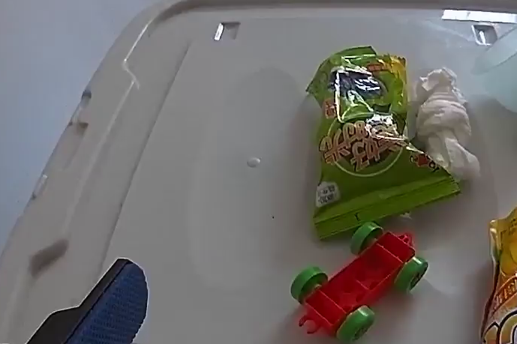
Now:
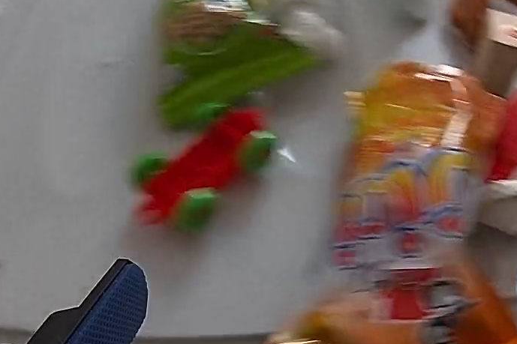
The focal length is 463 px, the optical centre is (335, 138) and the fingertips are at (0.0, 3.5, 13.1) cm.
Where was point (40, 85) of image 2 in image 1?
[185, 176]
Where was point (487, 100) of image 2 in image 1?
out of view
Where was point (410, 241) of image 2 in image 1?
out of view
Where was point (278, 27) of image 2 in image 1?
[427, 154]
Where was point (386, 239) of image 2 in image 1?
out of view
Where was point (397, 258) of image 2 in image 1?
out of view
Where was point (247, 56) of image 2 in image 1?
[400, 180]
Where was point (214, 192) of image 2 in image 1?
[369, 310]
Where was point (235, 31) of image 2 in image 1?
[390, 156]
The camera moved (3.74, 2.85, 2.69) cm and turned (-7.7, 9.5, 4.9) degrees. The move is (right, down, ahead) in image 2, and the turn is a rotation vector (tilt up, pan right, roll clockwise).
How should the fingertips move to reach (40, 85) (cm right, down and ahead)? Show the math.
Match in image 1: (185, 176)
Lens distortion: too large to triangulate
Estimated depth: about 23.2 cm
Right of the camera: about -17.5 cm
Down from the camera: about -3.1 cm
Offset = (right, down, depth) - fingertips = (-17.5, -3.1, 23.2) - (0.0, 3.5, 13.1) = (-17.5, -6.6, 10.1) cm
Between the fingers? no
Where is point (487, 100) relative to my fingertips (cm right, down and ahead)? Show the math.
Match in image 1: out of view, so can't triangulate
Estimated depth: about 19.8 cm
Right of the camera: about 6.8 cm
Down from the camera: about -1.7 cm
Offset = (right, down, depth) - fingertips = (6.8, -1.7, 19.8) - (0.0, 3.5, 13.1) = (6.8, -5.2, 6.7) cm
Between the fingers? no
